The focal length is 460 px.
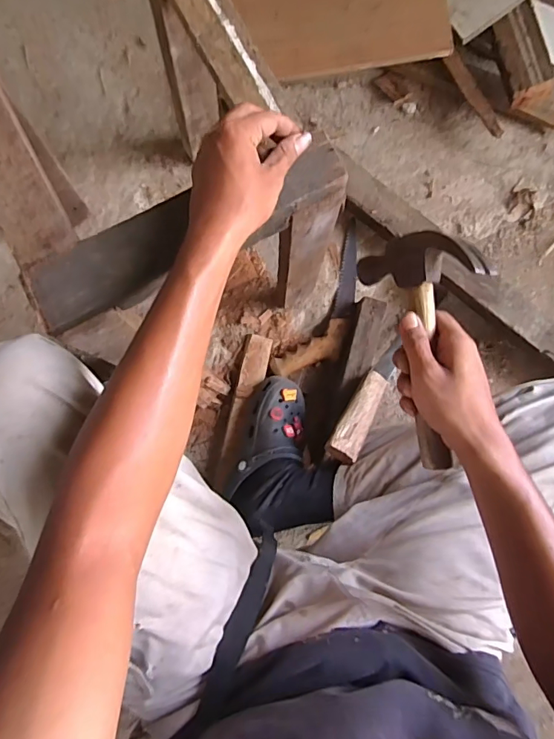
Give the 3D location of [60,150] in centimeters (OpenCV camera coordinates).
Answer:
(-39.6, -40.0, 84.9)

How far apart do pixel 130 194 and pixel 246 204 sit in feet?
1.853

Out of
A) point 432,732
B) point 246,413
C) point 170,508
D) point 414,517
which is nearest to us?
point 432,732

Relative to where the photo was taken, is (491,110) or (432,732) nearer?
(432,732)

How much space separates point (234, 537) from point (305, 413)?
1.126 ft

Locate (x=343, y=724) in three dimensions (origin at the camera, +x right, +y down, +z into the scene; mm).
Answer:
(43, 226, 297)

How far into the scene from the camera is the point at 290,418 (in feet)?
2.529

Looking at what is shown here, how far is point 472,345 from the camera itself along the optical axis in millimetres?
398

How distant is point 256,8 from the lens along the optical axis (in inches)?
32.91

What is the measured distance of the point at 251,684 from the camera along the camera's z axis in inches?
15.59

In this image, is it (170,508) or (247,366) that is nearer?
(170,508)

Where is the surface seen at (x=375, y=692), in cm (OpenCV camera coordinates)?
(7.3, 24.0, 34.6)

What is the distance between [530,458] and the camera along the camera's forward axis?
1.794 feet

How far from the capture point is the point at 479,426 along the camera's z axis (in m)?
0.377

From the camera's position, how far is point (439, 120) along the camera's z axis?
840 mm

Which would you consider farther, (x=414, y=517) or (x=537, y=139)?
(x=537, y=139)

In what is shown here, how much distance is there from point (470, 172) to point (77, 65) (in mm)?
750

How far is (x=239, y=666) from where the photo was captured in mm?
420

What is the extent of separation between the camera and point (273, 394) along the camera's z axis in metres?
0.757

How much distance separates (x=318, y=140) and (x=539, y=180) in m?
0.600

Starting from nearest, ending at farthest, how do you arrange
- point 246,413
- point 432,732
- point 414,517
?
point 432,732 < point 414,517 < point 246,413

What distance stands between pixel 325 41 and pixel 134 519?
0.885m

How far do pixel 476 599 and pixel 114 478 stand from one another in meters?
0.418
